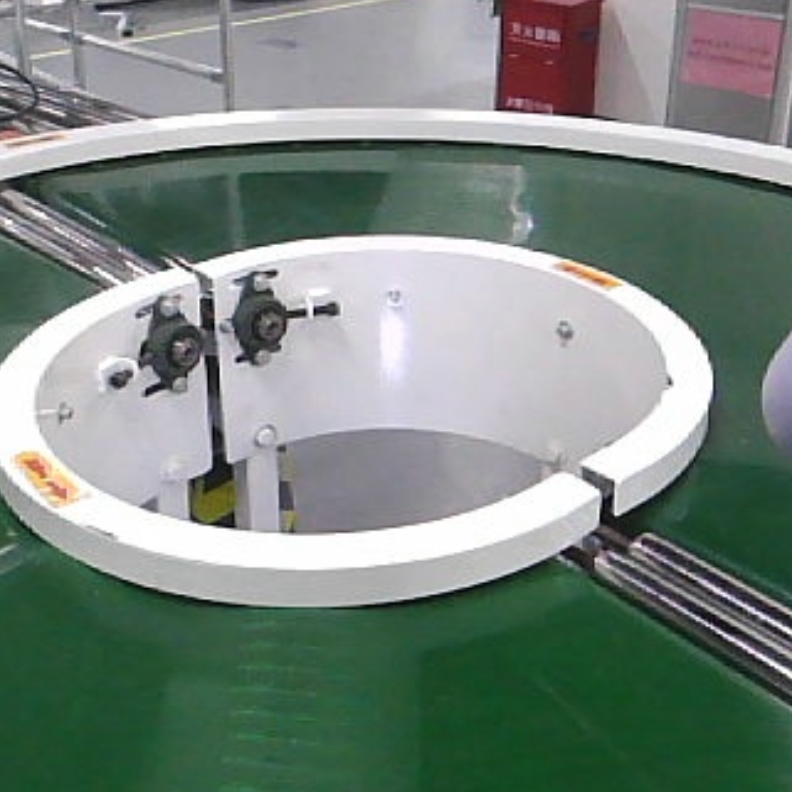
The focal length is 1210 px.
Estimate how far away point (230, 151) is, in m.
1.775
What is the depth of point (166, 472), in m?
1.293
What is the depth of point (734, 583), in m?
0.876
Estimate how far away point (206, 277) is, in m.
1.282
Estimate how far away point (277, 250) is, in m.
1.330
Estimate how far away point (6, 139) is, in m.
1.695
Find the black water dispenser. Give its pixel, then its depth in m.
(775, 30), 3.314 m
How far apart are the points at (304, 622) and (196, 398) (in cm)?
52.4
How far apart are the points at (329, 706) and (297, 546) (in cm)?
12.5
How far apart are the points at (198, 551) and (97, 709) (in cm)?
12.9
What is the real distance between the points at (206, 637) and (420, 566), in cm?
15.1
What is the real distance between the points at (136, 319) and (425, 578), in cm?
50.7
